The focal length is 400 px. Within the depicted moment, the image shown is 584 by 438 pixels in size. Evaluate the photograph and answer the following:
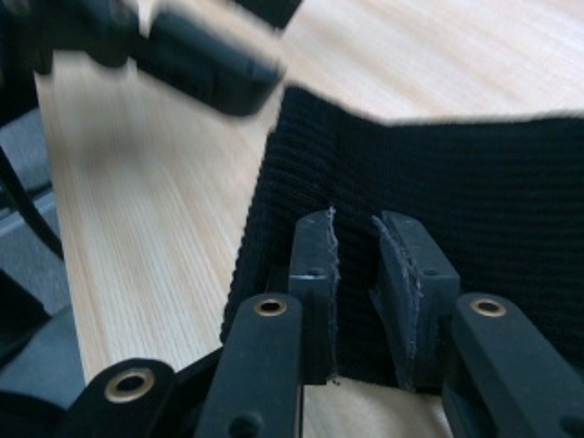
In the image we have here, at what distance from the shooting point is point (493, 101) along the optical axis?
153 millimetres

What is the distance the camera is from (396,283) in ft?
0.267

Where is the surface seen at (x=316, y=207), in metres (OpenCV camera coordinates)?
(0.007, -0.003, 0.106)

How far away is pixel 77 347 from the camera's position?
26.6 centimetres

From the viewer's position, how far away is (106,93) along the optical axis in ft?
0.758

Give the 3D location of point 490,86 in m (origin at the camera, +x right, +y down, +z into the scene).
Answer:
(0.082, -0.055, 0.158)

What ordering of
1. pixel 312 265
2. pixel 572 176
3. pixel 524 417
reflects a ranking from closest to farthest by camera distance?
pixel 524 417, pixel 312 265, pixel 572 176

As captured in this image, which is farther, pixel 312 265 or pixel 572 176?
pixel 572 176

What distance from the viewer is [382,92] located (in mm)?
173

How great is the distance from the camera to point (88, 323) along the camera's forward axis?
0.487ft

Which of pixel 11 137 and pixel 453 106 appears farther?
pixel 11 137

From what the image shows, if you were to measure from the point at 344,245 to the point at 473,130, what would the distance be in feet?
0.210

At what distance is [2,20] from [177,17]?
3.9cm

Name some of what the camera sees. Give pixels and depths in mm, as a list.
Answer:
- black ribbed cloth [521,208]: 98 mm

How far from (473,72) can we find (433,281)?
0.132 meters

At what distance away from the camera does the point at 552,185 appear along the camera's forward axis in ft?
0.325

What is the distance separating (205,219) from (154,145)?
0.192ft

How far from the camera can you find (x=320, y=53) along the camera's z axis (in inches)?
7.92
